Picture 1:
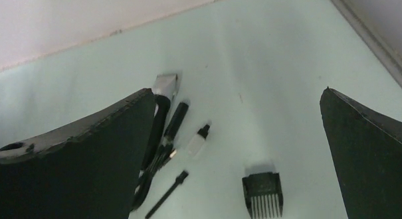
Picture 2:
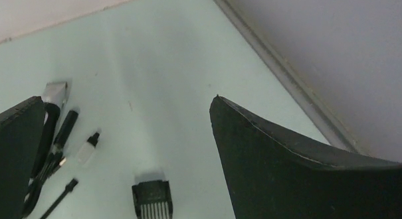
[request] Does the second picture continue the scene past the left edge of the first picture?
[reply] no
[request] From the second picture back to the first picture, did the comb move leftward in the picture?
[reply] no
